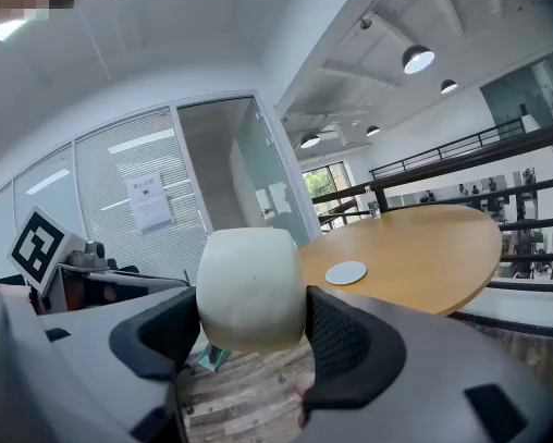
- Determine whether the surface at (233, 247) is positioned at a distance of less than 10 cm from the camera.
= yes
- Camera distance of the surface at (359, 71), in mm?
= 3032
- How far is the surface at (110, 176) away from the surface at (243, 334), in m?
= 1.702
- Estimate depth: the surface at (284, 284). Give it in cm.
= 7.7
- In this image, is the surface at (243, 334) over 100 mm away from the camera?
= no
